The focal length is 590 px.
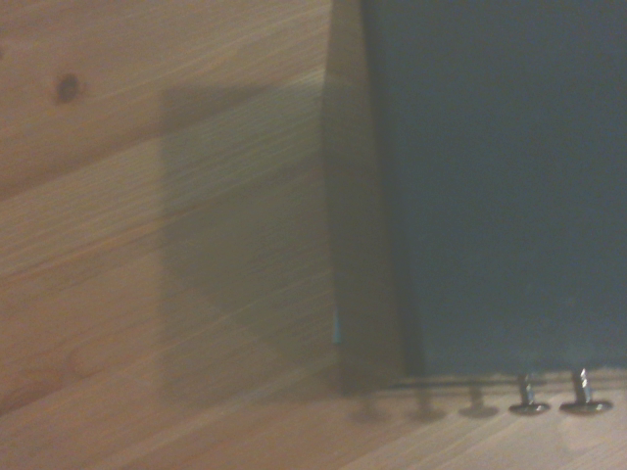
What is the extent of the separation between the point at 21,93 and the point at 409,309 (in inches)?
11.02

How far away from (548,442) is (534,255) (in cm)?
18.6

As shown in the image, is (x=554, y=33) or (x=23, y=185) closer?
(x=554, y=33)

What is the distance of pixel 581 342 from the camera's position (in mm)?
141

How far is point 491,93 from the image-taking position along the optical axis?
15.8 centimetres

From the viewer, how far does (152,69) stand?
0.338 m

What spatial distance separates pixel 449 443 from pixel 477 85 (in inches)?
7.67

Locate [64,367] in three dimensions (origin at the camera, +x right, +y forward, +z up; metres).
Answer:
(-0.121, 0.293, -0.062)

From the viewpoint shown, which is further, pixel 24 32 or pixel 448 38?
pixel 24 32

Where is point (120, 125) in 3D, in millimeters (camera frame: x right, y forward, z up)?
(-104, 328, 64)

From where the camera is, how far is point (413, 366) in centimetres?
14.0

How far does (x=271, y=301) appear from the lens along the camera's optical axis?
1.003 ft

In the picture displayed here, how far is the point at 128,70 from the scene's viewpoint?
1.106ft

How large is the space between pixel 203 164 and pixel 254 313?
0.087 m

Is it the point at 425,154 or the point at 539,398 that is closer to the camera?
the point at 425,154

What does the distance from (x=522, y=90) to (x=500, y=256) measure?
4.6 centimetres

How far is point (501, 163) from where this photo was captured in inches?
5.99

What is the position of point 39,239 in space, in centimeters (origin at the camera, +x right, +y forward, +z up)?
(-14.0, 30.9, 0.1)

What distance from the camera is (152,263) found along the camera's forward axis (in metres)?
0.308

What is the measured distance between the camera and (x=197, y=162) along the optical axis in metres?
0.324
